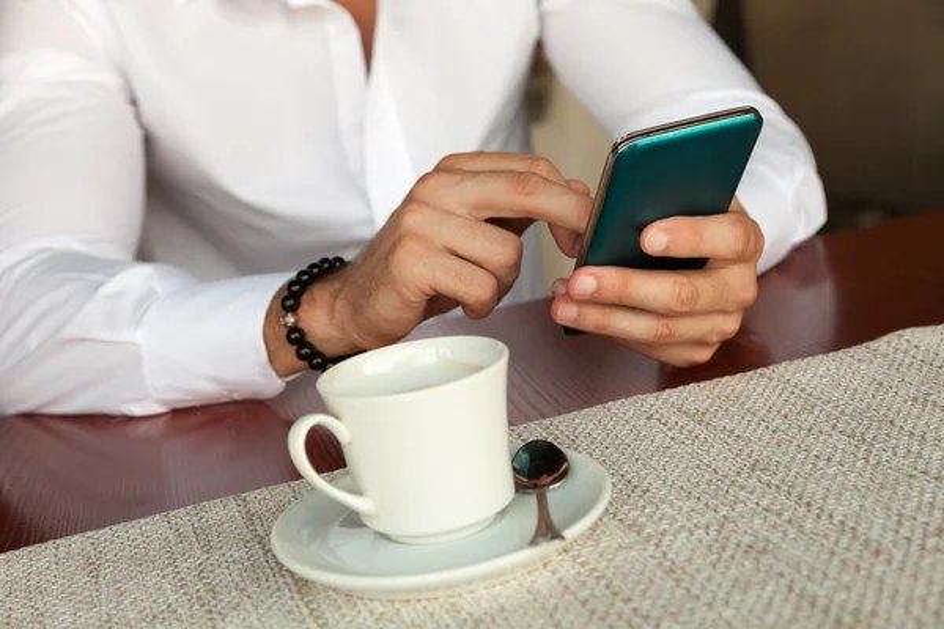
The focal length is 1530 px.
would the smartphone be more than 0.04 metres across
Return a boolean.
true

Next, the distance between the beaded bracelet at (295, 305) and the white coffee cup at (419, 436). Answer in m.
Looks like 0.359 metres.

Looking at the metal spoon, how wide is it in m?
Best guess: 0.023 metres.

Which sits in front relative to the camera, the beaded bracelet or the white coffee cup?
The white coffee cup is nearer.

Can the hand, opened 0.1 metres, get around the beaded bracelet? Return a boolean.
true

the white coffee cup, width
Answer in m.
It's about 0.086 metres across.

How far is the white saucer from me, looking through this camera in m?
About 0.629 metres.

